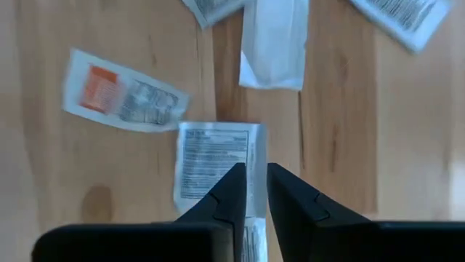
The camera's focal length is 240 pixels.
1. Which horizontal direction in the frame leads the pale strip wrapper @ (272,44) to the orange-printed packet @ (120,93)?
left
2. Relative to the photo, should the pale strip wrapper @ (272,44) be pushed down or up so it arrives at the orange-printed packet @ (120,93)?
down
